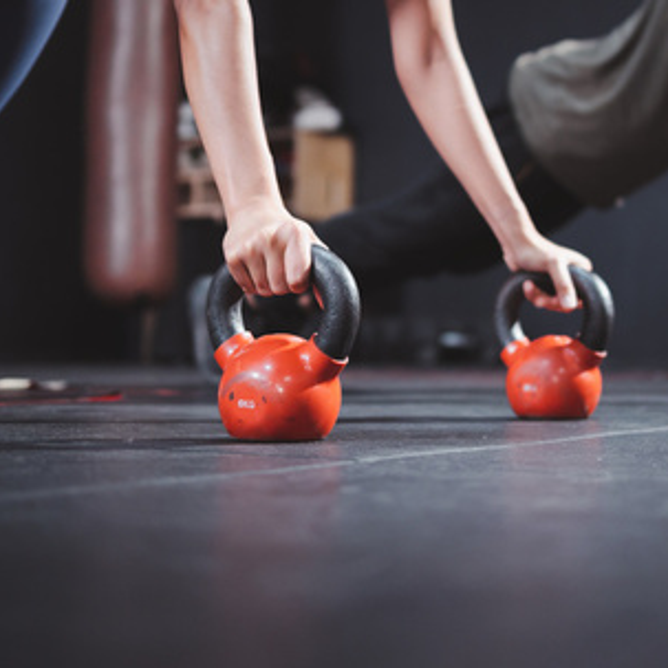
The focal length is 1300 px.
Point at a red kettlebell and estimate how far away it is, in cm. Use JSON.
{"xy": [285, 362], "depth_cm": 132.3}
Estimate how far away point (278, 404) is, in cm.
130.7
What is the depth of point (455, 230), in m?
2.386
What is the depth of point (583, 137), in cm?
233.0
